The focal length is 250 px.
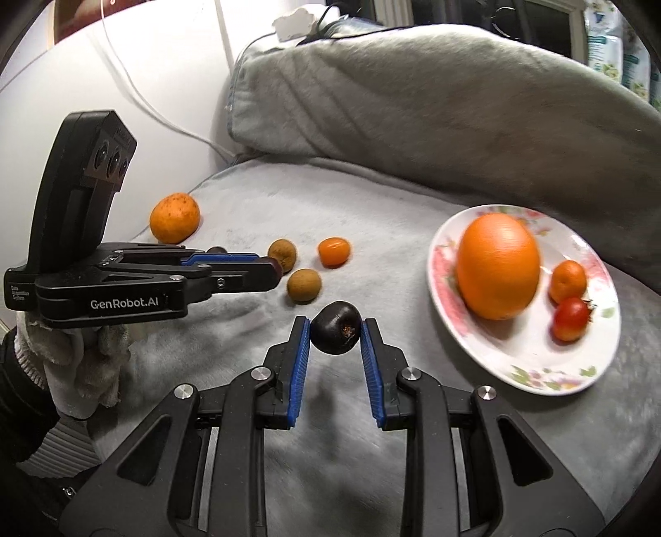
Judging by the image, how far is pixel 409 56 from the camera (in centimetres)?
18.1

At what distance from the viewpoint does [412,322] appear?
169mm

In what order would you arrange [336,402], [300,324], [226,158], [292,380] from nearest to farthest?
[292,380], [300,324], [336,402], [226,158]

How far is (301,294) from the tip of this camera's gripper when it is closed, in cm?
6.5

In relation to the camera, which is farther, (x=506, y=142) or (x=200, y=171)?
(x=200, y=171)

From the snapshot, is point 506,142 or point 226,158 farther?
point 226,158

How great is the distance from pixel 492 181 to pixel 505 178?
1.6 centimetres

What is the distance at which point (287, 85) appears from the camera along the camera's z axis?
30.9cm

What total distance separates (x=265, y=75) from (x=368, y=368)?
1.376 feet

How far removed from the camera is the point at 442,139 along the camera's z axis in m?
0.223

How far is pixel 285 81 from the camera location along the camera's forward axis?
0.304 metres

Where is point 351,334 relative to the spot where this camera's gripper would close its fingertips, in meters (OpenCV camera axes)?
(0.008, -0.002, -0.013)

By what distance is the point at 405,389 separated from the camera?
0.239 ft

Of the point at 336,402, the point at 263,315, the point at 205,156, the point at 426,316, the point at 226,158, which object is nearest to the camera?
the point at 336,402

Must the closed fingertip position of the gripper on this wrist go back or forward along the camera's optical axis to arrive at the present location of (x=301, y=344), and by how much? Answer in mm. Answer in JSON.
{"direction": "back", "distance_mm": 31}

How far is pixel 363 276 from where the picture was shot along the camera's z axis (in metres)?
0.206

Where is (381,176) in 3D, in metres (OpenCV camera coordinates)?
(0.064, -0.110, 0.316)

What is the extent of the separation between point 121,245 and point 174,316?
0.105 meters

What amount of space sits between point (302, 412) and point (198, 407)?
0.281 ft

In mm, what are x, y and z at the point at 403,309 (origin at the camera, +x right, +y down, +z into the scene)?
(52, 36, 178)

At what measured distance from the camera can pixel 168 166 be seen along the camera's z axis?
1.135ft

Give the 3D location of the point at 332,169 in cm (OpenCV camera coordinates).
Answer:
(0.0, -13.3, 35.7)

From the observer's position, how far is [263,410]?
0.065 meters

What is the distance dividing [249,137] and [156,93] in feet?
0.622

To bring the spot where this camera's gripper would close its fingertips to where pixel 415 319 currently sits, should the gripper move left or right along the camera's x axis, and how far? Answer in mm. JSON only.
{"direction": "right", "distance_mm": 58}

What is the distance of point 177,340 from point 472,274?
0.228 metres

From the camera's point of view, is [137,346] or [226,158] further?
[226,158]
